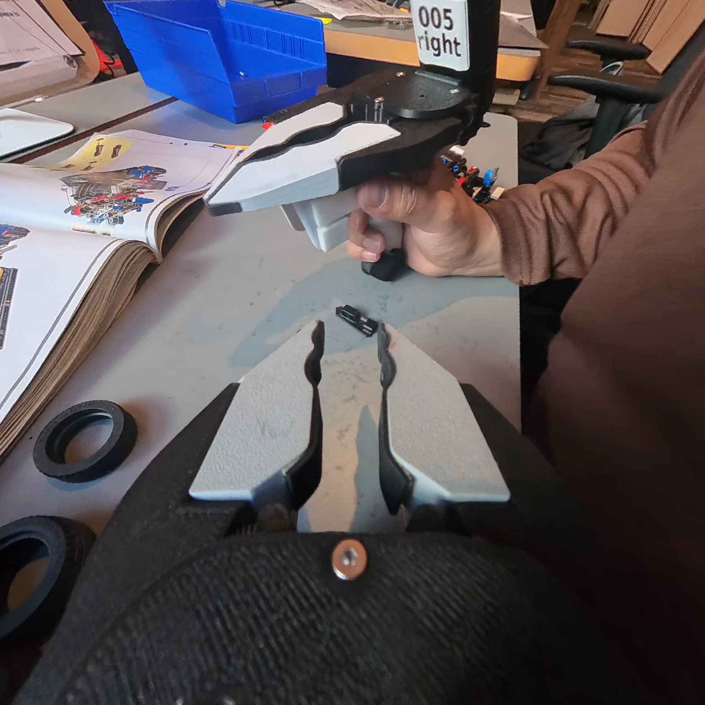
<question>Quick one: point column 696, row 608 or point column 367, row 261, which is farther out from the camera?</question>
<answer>Point column 367, row 261.</answer>
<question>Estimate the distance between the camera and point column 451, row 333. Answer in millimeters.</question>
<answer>233 mm.</answer>
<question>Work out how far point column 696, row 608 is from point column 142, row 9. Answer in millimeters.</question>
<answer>931 mm.</answer>
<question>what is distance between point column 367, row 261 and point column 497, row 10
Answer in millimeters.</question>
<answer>149 mm.</answer>
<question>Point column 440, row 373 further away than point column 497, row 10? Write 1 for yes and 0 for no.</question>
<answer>0</answer>
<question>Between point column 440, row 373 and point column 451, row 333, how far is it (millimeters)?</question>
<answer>145 mm.</answer>
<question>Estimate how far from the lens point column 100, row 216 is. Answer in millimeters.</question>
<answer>248 mm.</answer>
